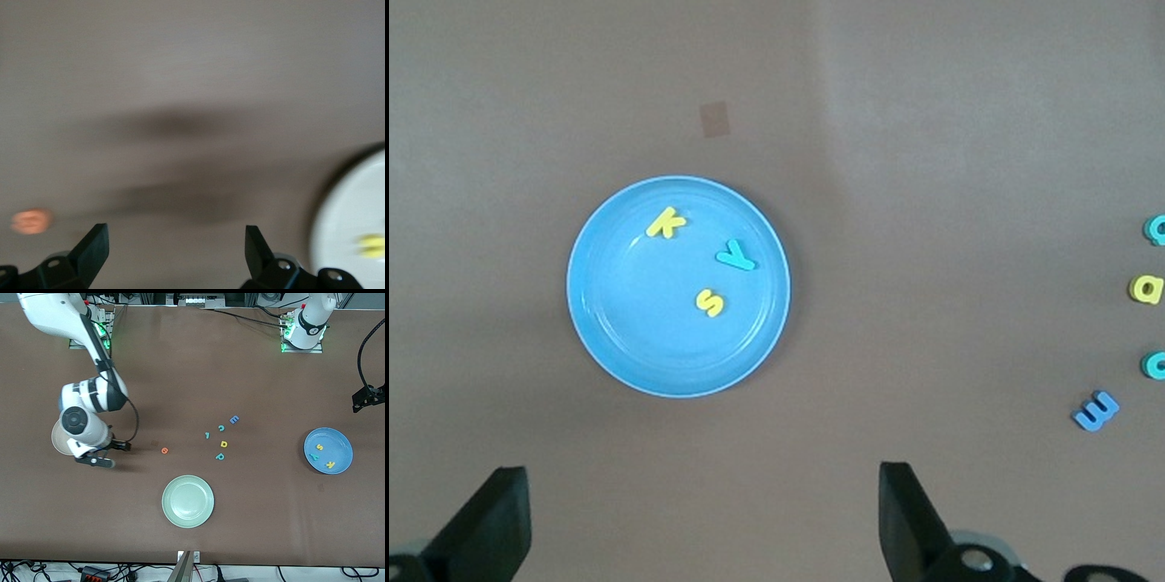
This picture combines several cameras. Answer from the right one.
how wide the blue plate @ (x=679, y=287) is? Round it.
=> 0.20 m.
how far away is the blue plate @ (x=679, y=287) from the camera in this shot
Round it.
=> 0.54 m.
